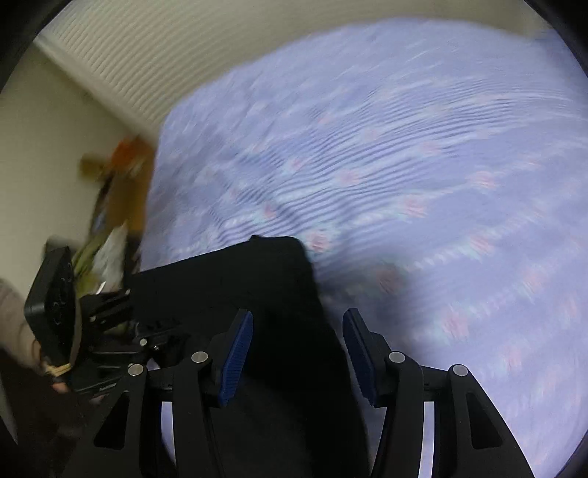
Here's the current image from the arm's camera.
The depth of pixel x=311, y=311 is 0.18 metres.
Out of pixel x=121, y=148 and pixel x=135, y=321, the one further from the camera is pixel x=121, y=148.
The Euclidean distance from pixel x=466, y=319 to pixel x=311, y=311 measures 0.13 metres.
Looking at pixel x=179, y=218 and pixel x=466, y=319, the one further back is pixel x=179, y=218.
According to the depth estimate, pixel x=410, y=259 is 0.16 metres from the camera.
